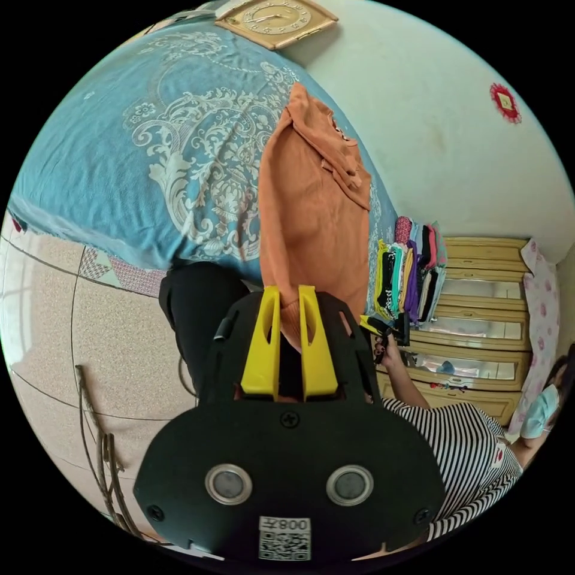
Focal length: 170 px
Input: What depth does the camera see the surface at 353,421 at, in centimeters?
Output: Roughly 4.6 cm
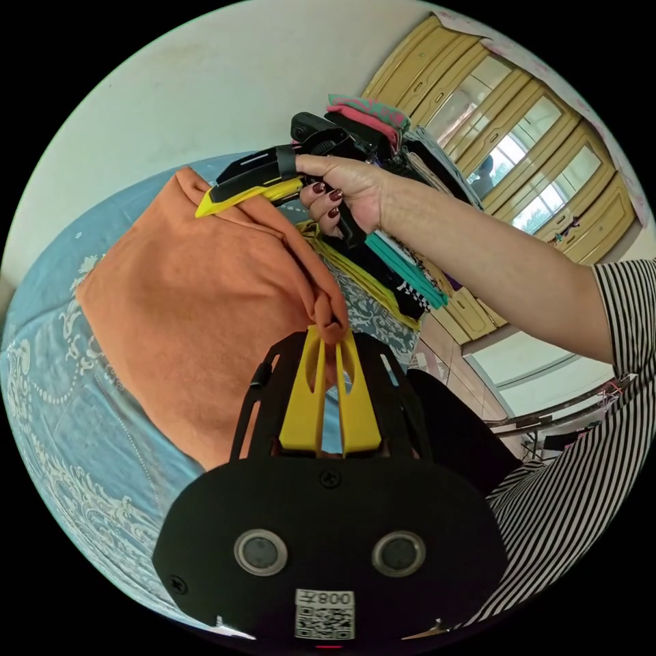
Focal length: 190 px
Input: What depth does the camera see the surface at 499,345 at, in centimeters?
Output: Roughly 162.4 cm
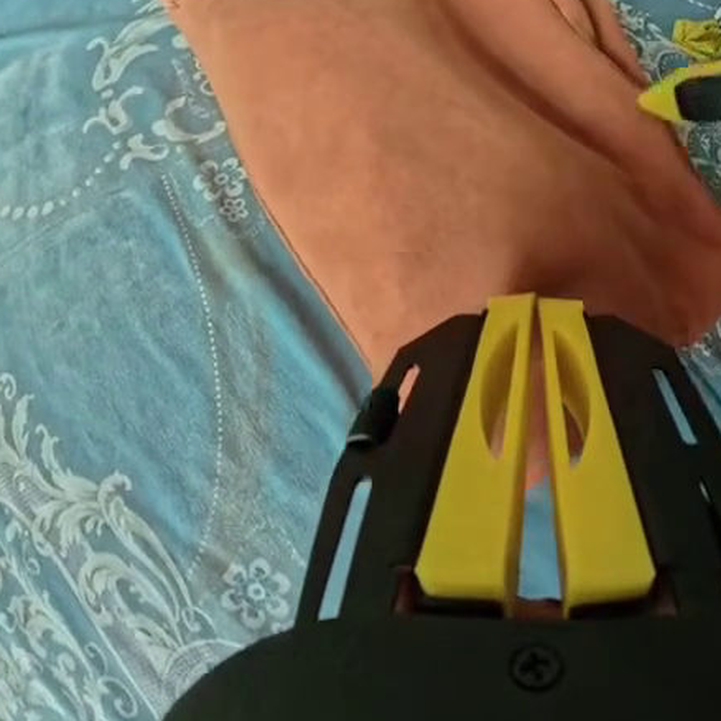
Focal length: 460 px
Input: What depth does the camera see the surface at 163,185 at, in centimeters?
Output: Roughly 38.8 cm
